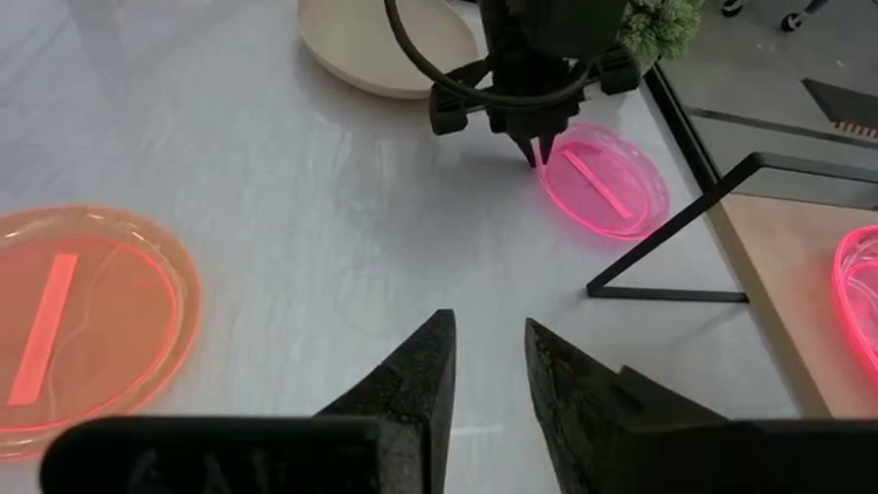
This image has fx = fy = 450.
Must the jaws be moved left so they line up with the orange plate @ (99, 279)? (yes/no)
yes
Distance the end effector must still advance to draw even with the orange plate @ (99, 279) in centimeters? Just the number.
16.4
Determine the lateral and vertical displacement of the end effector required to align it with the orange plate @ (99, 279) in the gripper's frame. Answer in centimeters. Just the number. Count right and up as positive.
-23.2, -6.2
